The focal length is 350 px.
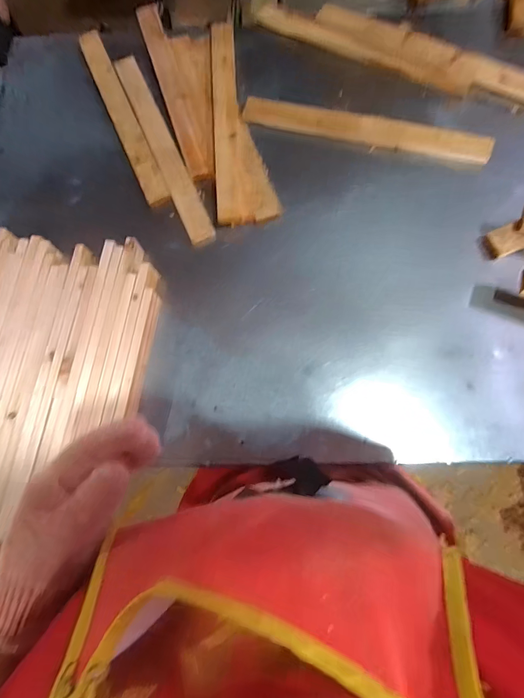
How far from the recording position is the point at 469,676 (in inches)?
5.12

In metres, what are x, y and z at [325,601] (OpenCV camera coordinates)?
(0.030, 0.119, 0.162)

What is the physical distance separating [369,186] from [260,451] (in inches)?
23.08

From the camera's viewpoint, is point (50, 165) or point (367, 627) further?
point (50, 165)

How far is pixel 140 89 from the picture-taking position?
2.529ft

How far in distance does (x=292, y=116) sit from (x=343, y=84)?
5.93 inches

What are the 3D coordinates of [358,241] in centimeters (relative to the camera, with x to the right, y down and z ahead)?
(19.8, -21.9, 70.7)

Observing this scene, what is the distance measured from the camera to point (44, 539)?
22.6cm

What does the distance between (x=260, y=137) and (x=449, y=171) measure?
40.0 cm

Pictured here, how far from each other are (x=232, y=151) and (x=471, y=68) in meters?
0.555

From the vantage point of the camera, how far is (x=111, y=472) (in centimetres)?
24.1

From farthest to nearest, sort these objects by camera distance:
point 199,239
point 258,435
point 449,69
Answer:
point 449,69, point 199,239, point 258,435

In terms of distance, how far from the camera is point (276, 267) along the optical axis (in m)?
0.676

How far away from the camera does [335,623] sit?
15.3 cm

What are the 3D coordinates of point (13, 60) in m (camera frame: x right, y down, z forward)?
(-0.578, -0.670, 0.802)

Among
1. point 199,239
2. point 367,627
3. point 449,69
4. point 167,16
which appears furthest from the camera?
point 167,16

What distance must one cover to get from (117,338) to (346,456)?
435 mm

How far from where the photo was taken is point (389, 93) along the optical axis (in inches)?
29.93

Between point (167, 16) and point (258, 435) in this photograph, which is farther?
point (167, 16)

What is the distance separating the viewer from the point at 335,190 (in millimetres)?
741

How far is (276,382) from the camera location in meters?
0.610

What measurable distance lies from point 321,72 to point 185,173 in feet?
1.320

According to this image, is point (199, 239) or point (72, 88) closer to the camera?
point (199, 239)
